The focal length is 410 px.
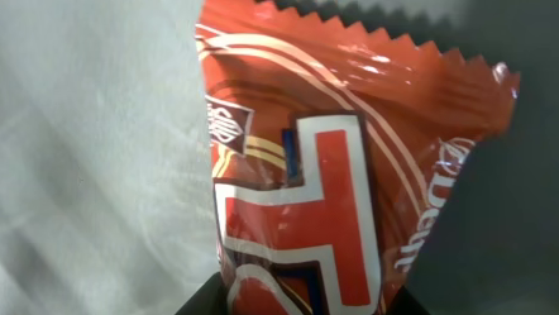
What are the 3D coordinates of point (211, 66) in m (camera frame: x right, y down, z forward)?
(-0.011, -0.015, 0.070)

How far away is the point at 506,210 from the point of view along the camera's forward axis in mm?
83

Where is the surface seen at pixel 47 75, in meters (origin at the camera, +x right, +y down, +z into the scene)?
(-0.051, -0.018, 0.092)

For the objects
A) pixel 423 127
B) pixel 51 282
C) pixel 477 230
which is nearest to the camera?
pixel 423 127

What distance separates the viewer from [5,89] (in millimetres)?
95

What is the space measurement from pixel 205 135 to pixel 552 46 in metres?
0.070

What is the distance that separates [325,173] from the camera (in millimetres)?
65

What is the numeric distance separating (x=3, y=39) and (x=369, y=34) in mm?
78

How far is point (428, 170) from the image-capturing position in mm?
65

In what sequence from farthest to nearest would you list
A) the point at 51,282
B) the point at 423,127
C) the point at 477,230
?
the point at 51,282, the point at 477,230, the point at 423,127

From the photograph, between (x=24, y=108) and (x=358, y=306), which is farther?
(x=24, y=108)

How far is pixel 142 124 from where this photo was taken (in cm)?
9.2

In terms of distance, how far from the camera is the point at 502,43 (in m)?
0.073

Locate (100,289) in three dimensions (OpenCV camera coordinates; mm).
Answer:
(-47, 35, 111)

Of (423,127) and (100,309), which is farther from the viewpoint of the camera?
(100,309)

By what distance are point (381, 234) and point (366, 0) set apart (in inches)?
1.66

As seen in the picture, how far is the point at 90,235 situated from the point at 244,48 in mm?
67

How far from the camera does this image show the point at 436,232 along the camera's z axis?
0.288 ft

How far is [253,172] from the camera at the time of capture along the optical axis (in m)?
0.068

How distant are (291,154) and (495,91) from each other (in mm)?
35

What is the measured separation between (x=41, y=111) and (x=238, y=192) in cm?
5.6

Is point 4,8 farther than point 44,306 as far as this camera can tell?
No

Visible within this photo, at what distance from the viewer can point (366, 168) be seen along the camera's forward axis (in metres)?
0.065
